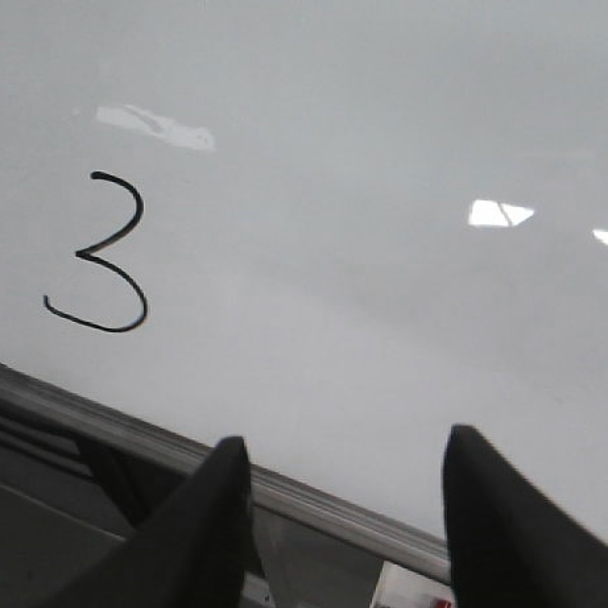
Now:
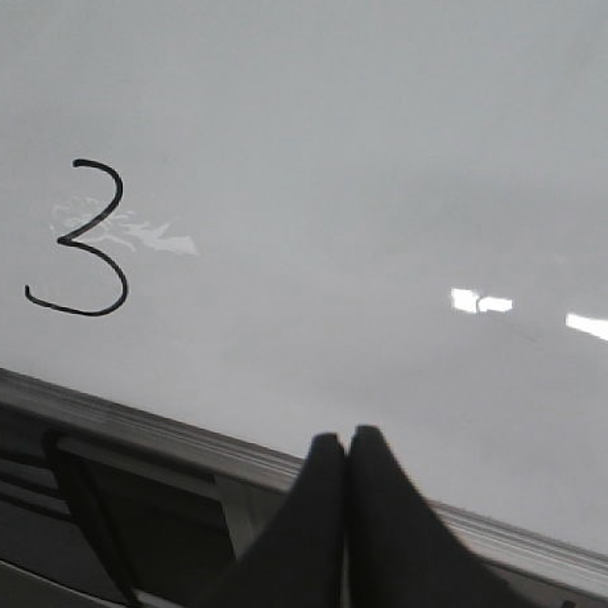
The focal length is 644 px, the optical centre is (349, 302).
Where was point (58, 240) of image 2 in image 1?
[76, 253]
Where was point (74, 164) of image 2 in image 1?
[92, 176]
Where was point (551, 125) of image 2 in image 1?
[602, 187]
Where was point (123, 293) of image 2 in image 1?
[143, 312]
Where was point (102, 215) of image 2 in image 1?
[121, 232]
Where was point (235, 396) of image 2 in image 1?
[254, 424]
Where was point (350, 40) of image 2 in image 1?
[387, 71]
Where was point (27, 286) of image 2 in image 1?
[45, 296]
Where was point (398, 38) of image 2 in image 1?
[441, 75]
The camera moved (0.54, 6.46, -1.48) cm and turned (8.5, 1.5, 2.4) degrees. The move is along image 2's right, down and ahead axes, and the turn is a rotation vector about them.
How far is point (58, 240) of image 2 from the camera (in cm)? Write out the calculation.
In image 1: (76, 253)
Lens distortion: small
With the camera's turn undone = (76, 253) rotated by (-8.5, -1.5, -2.4) degrees = (56, 361)
Disparity in y = 361 - 240 = 121 px
Pixels from centre = 361 - 302 = 59 px
Depth = (focal length × move down - pixels from centre × move ahead) / disparity = (644 × 6.46 - 59 × (-1.48)) / 121 = (4160.24 - (-87.32)) / 121 = 4247.56 / 121 = 35.1 cm
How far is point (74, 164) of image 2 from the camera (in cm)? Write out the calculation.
In image 1: (92, 176)
Lens distortion: small
With the camera's turn undone = (92, 176) rotated by (-8.5, -1.5, -2.4) degrees = (74, 283)
Disparity in y = 283 - 164 = 119 px
Pixels from centre = 283 - 302 = -19 px
Depth = (focal length × move down - pixels from centre × move ahead) / disparity = (644 × 6.46 - (-19) × (-1.48)) / 119 = (4160.24 - 28.12) / 119 = 4132.12 / 119 = 34.7 cm
